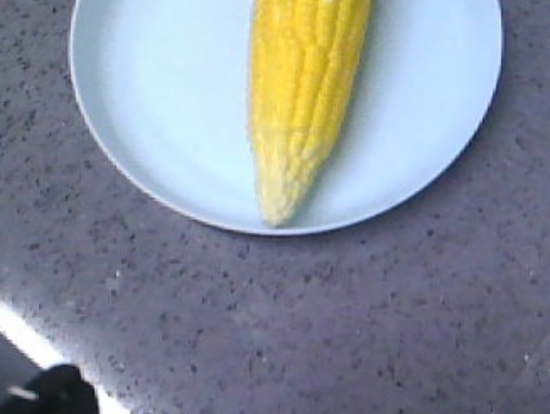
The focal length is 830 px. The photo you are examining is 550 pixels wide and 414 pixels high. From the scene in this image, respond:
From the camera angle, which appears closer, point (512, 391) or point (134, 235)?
point (512, 391)

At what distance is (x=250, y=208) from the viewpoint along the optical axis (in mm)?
347

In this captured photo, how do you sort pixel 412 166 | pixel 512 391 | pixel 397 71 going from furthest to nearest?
pixel 397 71
pixel 412 166
pixel 512 391

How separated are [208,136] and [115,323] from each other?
88 millimetres

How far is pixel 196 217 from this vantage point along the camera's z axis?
0.33 m

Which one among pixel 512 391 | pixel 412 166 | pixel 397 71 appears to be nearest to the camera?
pixel 512 391

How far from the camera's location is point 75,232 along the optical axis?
14.06 inches

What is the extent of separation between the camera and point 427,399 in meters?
0.32

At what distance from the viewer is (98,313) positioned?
1.133 feet

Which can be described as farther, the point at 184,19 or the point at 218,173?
the point at 184,19

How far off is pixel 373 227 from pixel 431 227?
0.079ft

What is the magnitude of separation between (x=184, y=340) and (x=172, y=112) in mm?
101

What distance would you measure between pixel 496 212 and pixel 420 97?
0.199 ft

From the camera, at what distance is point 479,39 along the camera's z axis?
35.8 centimetres

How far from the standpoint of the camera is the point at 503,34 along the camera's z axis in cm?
37.1

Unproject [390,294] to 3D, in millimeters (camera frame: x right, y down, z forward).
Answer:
(47, 36, 338)

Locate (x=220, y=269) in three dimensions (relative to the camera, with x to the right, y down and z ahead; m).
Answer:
(-0.023, 0.026, 0.347)

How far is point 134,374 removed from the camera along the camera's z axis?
33.6 centimetres

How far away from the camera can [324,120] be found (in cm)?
33.1

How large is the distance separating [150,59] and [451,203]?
14.9cm

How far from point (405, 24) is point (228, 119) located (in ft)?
0.30

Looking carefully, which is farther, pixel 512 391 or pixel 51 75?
pixel 51 75

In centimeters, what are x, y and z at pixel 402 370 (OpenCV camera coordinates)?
(5.0, 6.5, 32.8)
